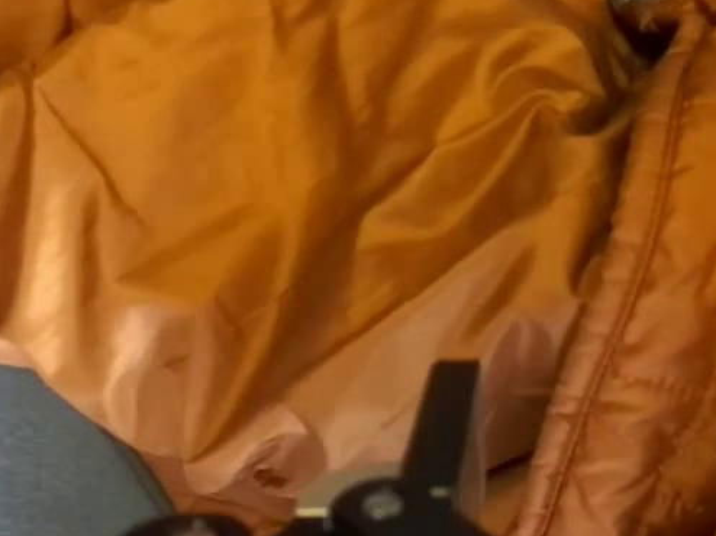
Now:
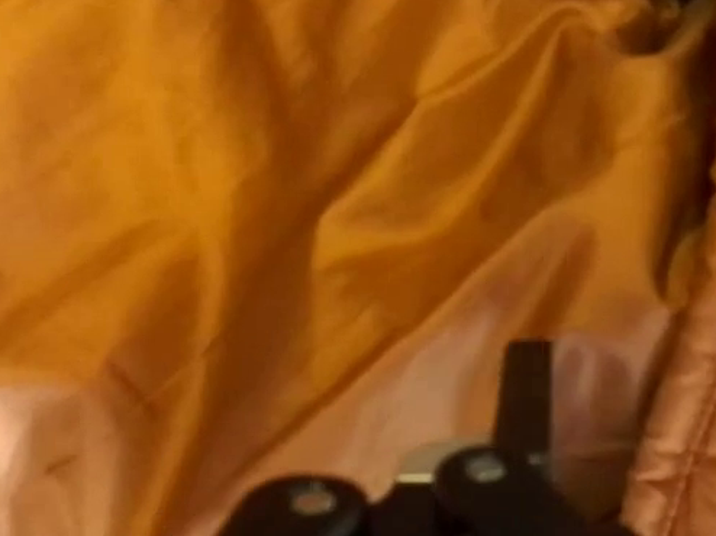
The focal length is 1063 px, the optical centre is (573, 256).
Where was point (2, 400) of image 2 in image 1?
[143, 313]
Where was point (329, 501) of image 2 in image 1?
on the gripper
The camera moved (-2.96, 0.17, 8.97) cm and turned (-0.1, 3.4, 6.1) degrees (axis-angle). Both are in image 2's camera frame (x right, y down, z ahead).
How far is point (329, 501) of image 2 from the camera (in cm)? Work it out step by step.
Same point in image 1: it moves with the camera, so can't triangulate
Depth by eye ≈ 11.5 cm
